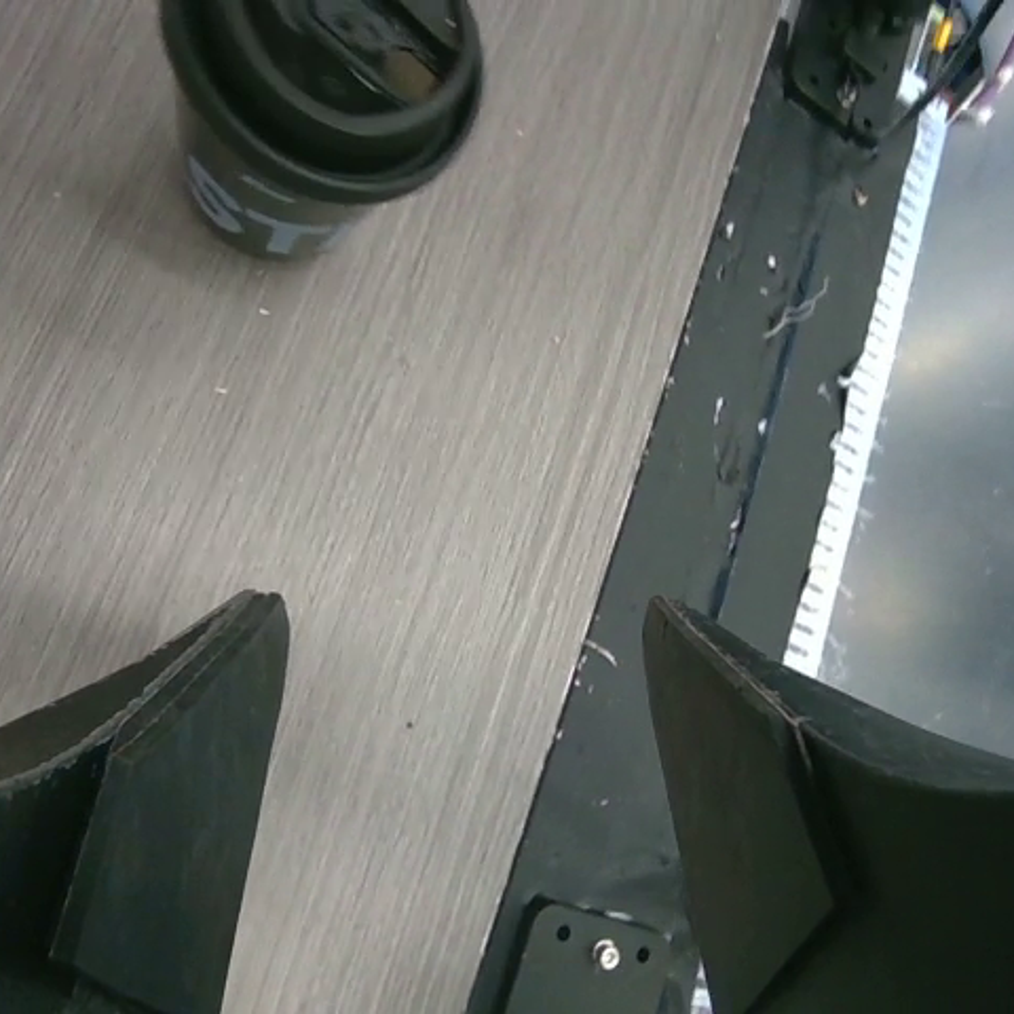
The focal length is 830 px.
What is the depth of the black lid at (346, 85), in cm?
22.0
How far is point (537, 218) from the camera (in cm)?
36.4
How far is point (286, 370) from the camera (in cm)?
31.3
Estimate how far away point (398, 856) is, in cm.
31.2
